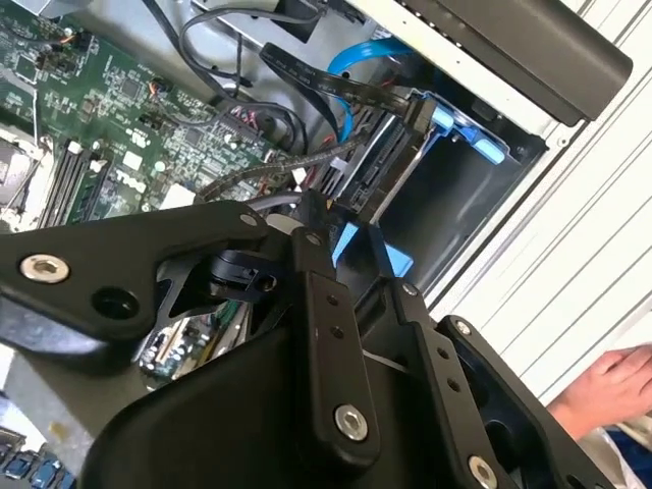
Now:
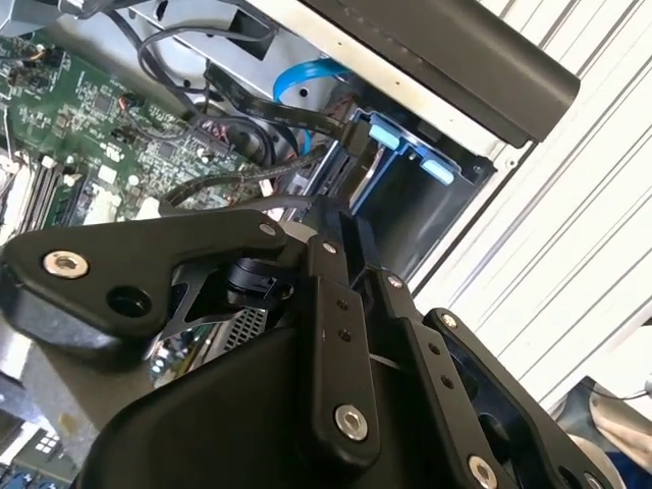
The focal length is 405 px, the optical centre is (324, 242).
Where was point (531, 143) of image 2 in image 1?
[583, 121]
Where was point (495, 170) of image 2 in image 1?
[547, 148]
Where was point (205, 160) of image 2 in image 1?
[233, 146]
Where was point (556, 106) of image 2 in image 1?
[610, 85]
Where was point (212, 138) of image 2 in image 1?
[241, 123]
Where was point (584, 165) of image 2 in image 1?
[603, 152]
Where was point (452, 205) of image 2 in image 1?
[494, 186]
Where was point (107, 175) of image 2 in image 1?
[132, 162]
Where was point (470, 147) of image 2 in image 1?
[524, 125]
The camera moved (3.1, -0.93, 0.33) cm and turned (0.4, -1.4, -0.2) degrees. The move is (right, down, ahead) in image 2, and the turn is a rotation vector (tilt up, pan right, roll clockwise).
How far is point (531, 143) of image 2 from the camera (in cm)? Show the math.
In image 1: (583, 121)
Lens distortion: small
Without the rotation = (583, 121) rotated by (-0.4, 1.4, 0.2) degrees = (597, 123)
Disparity in x = 597 - 531 = 66 px
Pixels from centre = 597 - 324 = 273 px
Depth = (focal length · move right - pixels from centre · move ahead) / disparity = (405 · 3.1 - 273 · 0.33) / 66 = (1255.5 - 90.09) / 66 = 1165.41 / 66 = 17.7 cm
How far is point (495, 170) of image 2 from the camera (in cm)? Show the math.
In image 1: (547, 148)
Lens distortion: small
Without the rotation = (547, 148) rotated by (-0.4, 1.4, 0.2) degrees = (560, 150)
Disparity in x = 560 - 495 = 65 px
Pixels from centre = 560 - 324 = 236 px
Depth = (focal length · move right - pixels from centre · move ahead) / disparity = (405 · 3.1 - 236 · 0.33) / 65 = (1255.5 - 77.88) / 65 = 1177.62 / 65 = 18.1 cm
